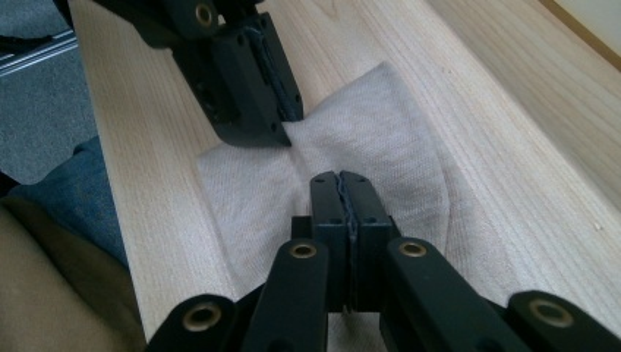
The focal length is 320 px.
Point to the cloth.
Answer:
[366, 138]

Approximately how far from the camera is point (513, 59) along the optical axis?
0.460ft

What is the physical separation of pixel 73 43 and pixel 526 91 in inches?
51.97

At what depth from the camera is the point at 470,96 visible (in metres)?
0.135

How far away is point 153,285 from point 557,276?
0.142 meters

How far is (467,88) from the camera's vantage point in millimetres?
137

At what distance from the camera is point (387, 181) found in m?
0.107

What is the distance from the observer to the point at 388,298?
0.217 ft

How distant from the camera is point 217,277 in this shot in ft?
0.382

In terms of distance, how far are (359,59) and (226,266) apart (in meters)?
0.107

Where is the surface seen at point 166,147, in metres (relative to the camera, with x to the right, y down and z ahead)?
(-0.063, -0.012, 0.139)

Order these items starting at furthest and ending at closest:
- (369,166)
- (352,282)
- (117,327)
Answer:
(117,327) > (369,166) > (352,282)

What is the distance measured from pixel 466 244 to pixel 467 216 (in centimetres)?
1.0

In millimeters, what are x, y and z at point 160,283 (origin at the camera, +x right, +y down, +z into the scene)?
(-55, 40, 117)

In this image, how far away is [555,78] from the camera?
0.441 ft

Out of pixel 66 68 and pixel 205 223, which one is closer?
pixel 205 223

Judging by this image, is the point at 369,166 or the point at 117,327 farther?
the point at 117,327

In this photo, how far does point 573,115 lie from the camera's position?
5.02 inches
